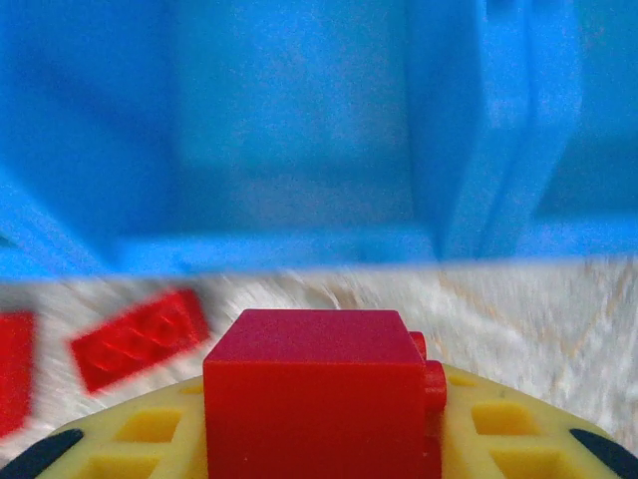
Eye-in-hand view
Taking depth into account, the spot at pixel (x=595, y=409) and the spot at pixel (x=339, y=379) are 19.1cm apart.
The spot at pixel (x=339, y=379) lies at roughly 6.1cm from the camera.
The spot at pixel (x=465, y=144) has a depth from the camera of 10.7cm.
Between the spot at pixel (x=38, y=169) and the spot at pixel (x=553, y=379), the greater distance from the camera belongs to the spot at pixel (x=553, y=379).
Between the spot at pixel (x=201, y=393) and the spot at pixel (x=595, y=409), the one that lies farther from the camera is the spot at pixel (x=595, y=409).
